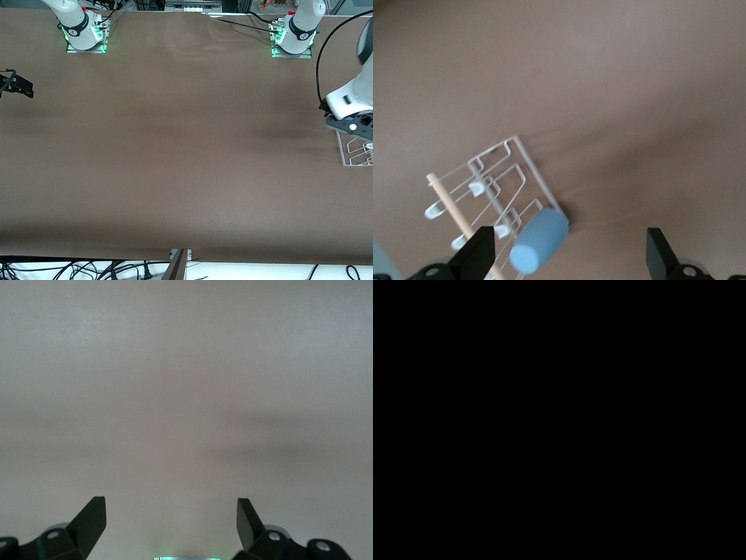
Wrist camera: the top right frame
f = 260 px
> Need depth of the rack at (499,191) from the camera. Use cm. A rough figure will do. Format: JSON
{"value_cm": 57}
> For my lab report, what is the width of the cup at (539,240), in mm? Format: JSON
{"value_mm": 70}
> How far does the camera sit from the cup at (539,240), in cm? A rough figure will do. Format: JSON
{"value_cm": 44}
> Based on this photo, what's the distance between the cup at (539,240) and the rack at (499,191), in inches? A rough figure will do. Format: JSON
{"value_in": 7}
